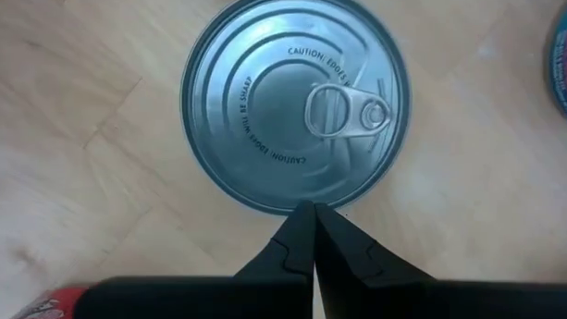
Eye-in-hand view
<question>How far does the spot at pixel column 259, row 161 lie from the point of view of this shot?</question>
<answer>14.5 centimeters.</answer>
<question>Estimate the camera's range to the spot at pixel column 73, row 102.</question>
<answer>14.2 centimeters.</answer>
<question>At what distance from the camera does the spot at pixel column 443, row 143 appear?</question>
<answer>14.3 centimeters.</answer>
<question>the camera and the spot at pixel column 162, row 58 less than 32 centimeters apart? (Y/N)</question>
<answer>Y.</answer>
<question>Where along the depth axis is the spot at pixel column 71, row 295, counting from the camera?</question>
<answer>15.4 centimeters.</answer>
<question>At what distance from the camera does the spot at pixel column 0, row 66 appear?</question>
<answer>14.0 centimeters.</answer>
